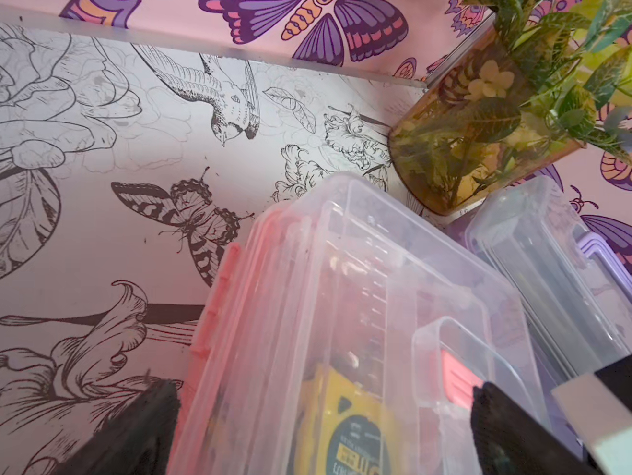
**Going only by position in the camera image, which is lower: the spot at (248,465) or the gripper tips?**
The spot at (248,465).

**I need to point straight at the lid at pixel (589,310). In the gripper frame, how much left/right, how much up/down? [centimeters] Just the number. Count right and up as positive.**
22.2, -10.0

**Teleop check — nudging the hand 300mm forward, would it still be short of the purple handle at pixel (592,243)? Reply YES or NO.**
NO.

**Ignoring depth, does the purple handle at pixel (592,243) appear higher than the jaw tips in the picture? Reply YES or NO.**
YES.

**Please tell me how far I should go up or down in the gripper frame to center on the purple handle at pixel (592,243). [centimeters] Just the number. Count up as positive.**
-7.7

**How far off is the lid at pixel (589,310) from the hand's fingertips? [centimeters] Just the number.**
28.5

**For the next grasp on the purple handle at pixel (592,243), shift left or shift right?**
right

